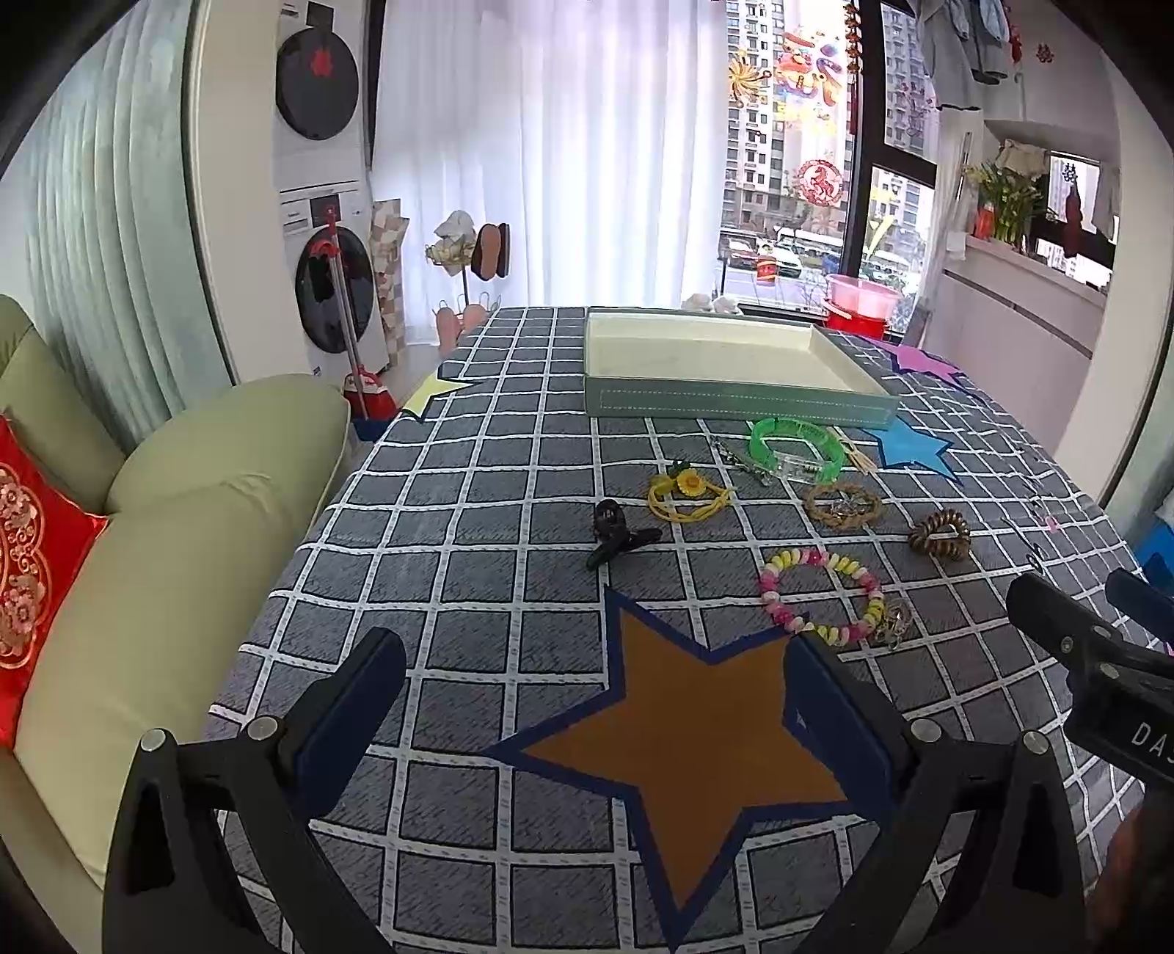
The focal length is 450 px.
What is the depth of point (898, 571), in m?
0.224
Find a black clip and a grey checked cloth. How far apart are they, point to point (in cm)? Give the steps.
Black clip: pixel (615, 530), depth ≈ 23.7 cm
Grey checked cloth: pixel (469, 588), depth ≈ 22.0 cm
Offset in the image plane ≈ 8.0 cm
Depth offset = 23.7 - 22.0 = 1.7 cm
Total distance = √(offset in the image plane² + depth offset²) = √(8.0² + 1.7²) = 8.2 cm
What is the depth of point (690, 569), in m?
0.230
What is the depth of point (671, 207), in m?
1.609
